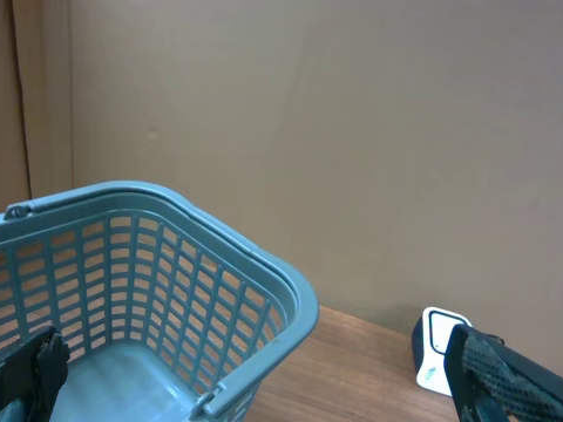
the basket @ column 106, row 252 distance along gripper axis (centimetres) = 34
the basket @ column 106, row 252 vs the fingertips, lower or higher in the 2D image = higher
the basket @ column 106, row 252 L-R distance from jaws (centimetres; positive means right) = -19
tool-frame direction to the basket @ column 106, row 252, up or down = down
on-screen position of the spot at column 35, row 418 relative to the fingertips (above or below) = below
